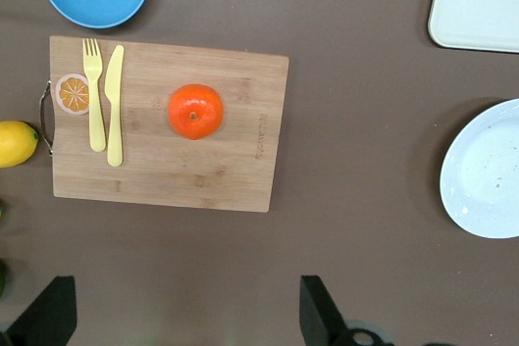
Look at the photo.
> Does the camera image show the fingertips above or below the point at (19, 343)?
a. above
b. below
a.
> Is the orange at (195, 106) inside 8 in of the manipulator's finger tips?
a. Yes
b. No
b.
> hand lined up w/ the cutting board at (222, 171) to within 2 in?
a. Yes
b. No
a.
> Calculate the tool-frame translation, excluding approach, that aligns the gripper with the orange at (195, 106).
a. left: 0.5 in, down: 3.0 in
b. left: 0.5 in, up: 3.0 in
b.
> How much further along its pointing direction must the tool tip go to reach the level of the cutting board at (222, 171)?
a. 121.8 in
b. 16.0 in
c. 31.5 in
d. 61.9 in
b.
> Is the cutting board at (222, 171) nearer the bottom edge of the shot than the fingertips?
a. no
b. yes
a.
